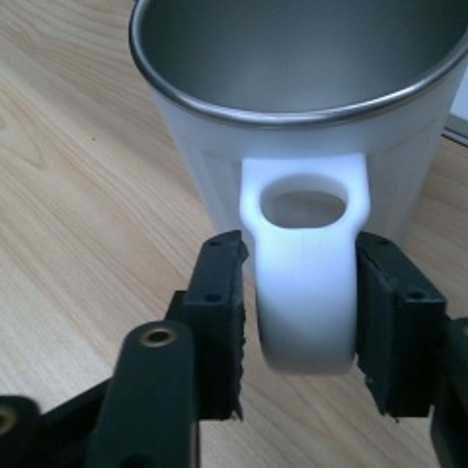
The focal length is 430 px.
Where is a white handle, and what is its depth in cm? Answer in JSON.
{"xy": [303, 256], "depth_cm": 8.1}
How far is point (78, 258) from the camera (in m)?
0.196
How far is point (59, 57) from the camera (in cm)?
27.8
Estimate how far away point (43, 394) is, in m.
0.166
